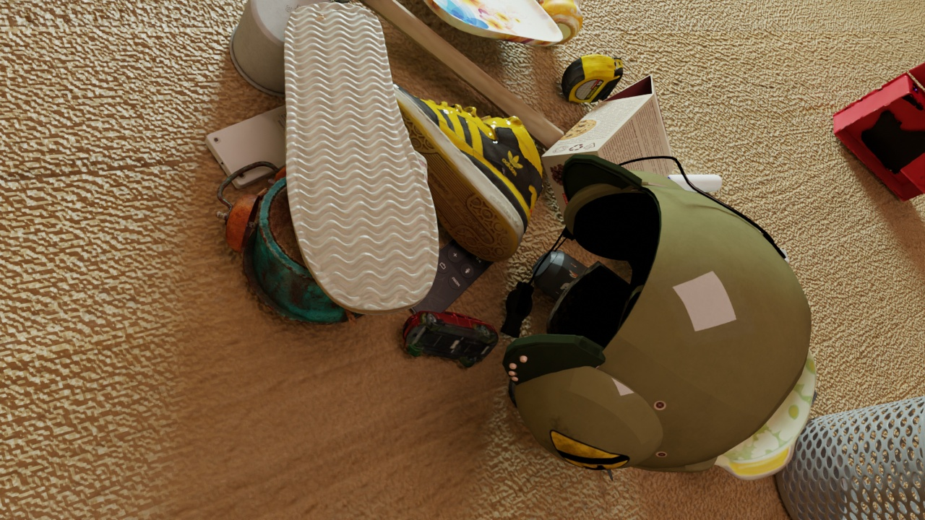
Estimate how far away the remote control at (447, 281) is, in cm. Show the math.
Edge pixels: (411, 311), (470, 253)
Physical size across the line of sight ≈ 8.0 cm
Size in the image = sqrt((470 - 411)^2 + (311 - 253)^2) = 83 px
Focal length ≈ 660 px
Distance = focal length * physical size / size in the image = 660 * 8.0 / 83 = 63.6 cm
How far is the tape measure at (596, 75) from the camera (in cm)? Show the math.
Edge pixels: (561, 78), (620, 78)
Physical size across the line of sight ≈ 7.1 cm
Size in the image = 620 - 561 = 59 px
Distance = focal length * physical size / size in the image = 660 * 7.1 / 59 = 79.4 cm
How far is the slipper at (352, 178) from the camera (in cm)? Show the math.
Edge pixels: (322, 3), (381, 312)
Physical size across the line of sight ≈ 24.3 cm
Size in the image = sqrt((381 - 322)^2 + (312 - 3)^2) = 315 px
Distance = focal length * physical size / size in the image = 660 * 24.3 / 315 = 50.9 cm
